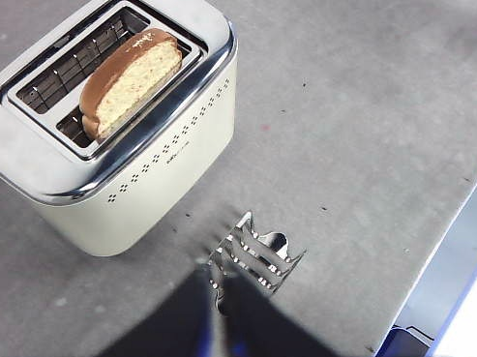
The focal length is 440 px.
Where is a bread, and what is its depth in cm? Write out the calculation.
Location: (145, 62)
Edges: (82, 119), (173, 36)
Size in the image = √((173 − 82)² + (119 − 36)²) = 123 px
True size ≈ 10.9 cm
Distance from the camera = focal length × true size ÷ size in the image = 440 × 10.9 ÷ 123 = 39.0 cm
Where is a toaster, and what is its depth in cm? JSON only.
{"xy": [103, 191], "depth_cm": 36.8}
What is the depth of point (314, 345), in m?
0.08
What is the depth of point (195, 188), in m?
0.55
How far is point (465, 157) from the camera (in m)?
0.56
